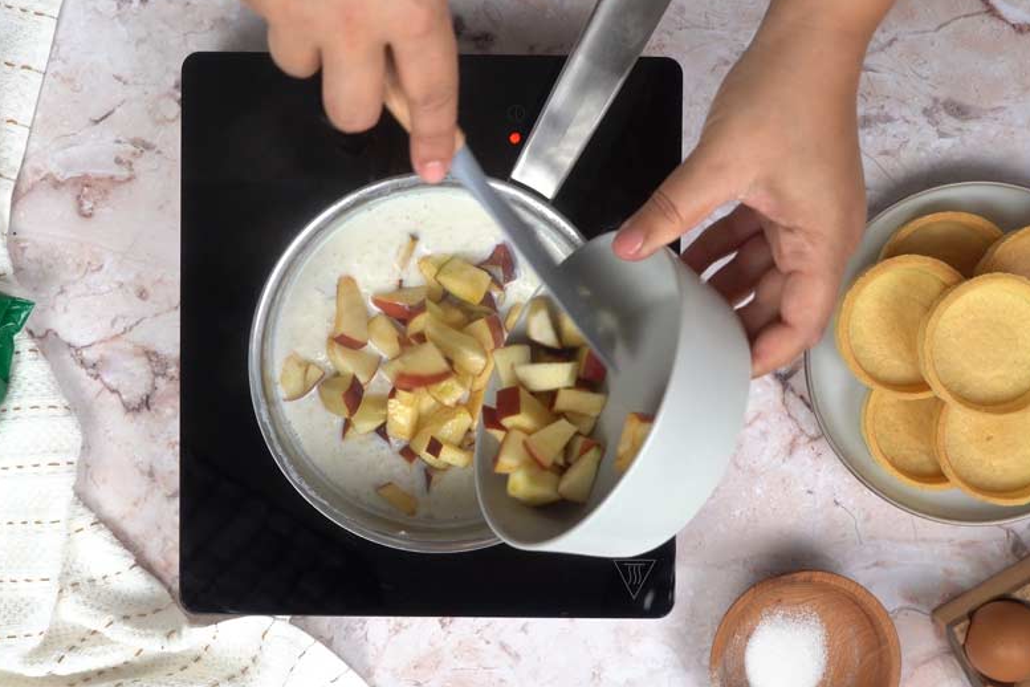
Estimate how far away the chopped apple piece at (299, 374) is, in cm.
97.4
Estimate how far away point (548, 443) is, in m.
0.827
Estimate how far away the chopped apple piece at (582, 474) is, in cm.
81.5
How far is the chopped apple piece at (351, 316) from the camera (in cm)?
96.2
